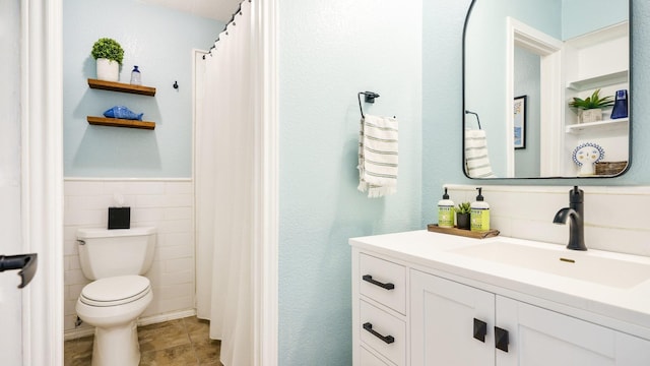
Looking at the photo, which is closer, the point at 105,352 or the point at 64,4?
the point at 105,352

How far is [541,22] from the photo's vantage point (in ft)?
4.00

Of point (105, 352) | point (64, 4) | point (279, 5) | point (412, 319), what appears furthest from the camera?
point (64, 4)

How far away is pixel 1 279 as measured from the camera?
0.71 m

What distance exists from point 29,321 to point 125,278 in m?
1.09

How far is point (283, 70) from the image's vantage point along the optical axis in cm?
135

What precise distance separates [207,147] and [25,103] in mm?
1316

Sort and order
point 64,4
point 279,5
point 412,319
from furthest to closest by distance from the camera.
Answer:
point 64,4
point 279,5
point 412,319

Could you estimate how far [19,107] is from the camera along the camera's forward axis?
0.93 m

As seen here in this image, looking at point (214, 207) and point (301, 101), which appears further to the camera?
point (214, 207)

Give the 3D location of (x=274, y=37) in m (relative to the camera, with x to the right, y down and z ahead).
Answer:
(-0.21, -0.62, 1.32)

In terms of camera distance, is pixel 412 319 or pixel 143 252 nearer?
pixel 412 319

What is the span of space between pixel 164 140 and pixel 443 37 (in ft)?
6.94

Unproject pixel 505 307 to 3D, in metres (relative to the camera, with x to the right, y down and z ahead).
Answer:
(0.44, 0.30, 0.75)

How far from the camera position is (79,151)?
219 centimetres

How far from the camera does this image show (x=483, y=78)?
4.72ft

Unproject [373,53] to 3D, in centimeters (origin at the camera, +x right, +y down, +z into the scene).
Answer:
(25, -66, 159)

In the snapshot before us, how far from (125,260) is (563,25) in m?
2.68

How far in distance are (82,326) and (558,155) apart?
2.99m

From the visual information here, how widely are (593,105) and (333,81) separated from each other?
1.00 meters

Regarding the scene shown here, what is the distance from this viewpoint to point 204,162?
2.33 m

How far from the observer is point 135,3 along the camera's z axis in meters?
2.36

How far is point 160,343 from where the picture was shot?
2104 mm
